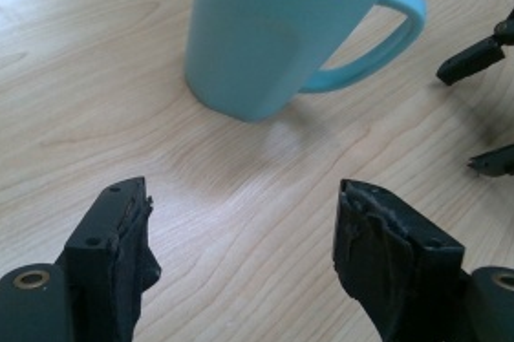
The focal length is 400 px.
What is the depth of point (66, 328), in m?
0.060
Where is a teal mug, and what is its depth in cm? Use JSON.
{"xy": [269, 28], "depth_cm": 17.9}
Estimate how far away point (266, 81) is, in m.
0.212
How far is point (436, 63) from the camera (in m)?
0.327
